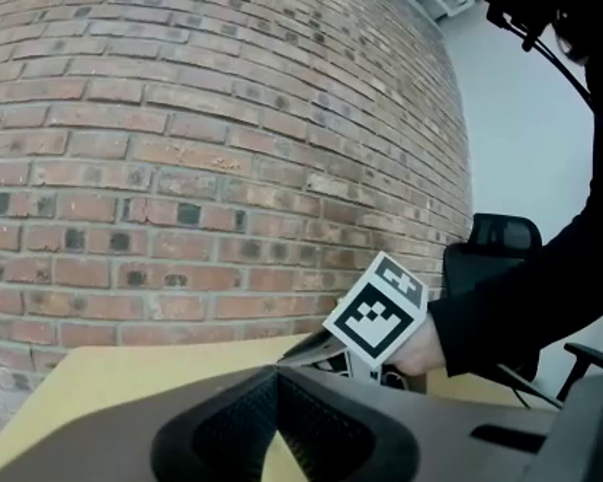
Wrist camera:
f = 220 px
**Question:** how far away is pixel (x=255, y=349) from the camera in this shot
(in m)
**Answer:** 0.370 metres

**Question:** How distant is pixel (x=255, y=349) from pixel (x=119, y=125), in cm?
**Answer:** 49.5 centimetres

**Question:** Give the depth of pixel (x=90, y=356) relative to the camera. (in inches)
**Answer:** 9.0 inches

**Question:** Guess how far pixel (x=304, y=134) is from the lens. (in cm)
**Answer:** 51.2 centimetres

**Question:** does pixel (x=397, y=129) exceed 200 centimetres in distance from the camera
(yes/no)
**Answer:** No

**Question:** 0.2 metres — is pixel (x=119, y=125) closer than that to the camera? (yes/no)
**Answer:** No

